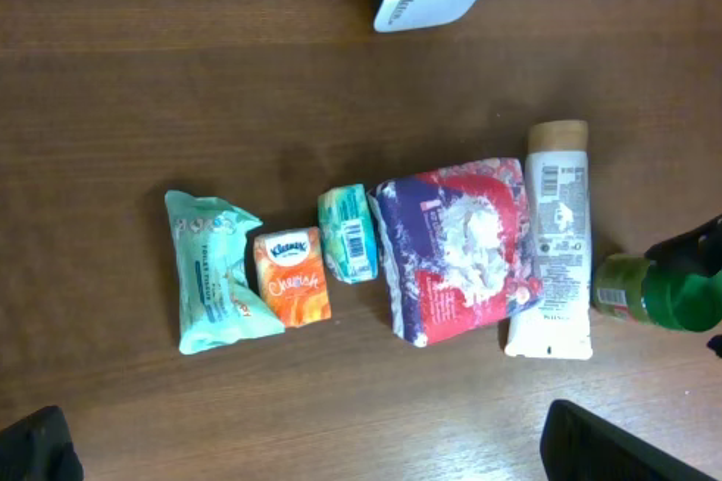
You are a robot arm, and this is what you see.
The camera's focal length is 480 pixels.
In image terms, the vertical direction the white tube must move to reach the orange box near (287,252) is up.
Which way the orange box near (287,252) moves to reach the white tube, left or right in the image: right.
